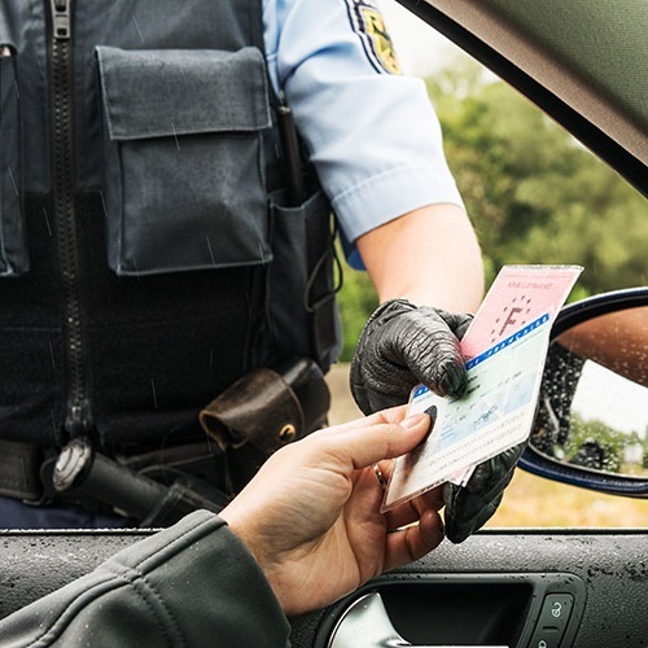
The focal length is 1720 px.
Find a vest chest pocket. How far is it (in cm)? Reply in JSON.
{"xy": [184, 158], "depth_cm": 140.9}
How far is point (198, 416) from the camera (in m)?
1.46
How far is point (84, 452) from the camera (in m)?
1.42
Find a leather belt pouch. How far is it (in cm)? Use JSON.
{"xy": [268, 407], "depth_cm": 146.2}
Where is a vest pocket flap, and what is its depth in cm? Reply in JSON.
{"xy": [182, 91], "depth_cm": 141.8}
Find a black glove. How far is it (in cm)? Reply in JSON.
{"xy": [438, 367], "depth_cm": 102.5}
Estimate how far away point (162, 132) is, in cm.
141.1
